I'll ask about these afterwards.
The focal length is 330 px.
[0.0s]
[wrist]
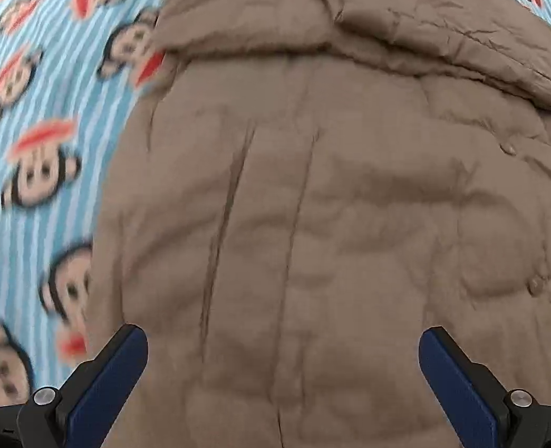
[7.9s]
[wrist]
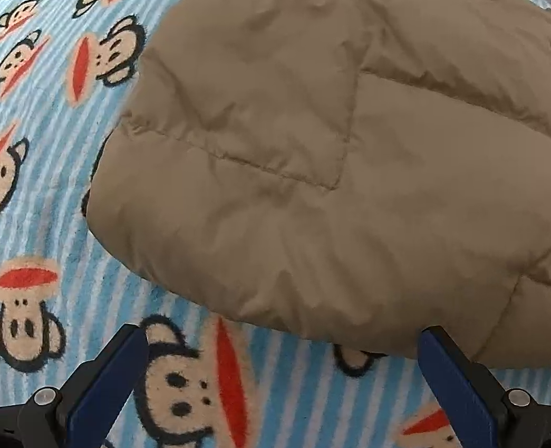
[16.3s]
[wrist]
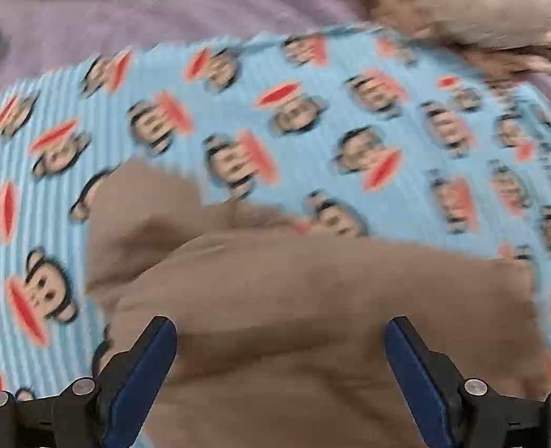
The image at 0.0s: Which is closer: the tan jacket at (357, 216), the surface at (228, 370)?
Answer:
surface at (228, 370)
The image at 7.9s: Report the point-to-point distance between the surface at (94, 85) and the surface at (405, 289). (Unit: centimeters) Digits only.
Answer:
23.5
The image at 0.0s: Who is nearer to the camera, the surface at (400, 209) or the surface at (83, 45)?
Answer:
surface at (400, 209)
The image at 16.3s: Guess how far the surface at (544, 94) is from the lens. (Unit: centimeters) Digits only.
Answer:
42.9
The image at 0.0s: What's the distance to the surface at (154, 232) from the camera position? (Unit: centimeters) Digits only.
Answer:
16.0
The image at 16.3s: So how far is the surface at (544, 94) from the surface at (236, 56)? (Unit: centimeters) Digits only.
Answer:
56.9
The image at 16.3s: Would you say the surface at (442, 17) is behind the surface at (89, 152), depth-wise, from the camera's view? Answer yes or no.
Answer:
yes
